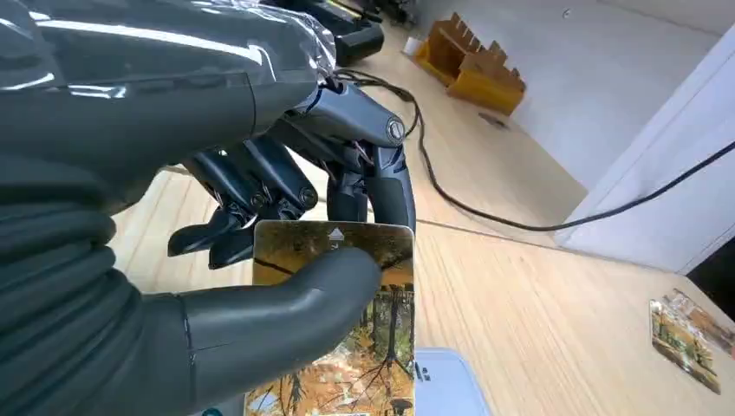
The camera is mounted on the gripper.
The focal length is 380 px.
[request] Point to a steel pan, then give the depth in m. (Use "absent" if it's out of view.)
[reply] absent
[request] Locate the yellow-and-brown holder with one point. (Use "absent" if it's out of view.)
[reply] <471, 65>
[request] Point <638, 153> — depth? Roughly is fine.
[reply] around 0.32m
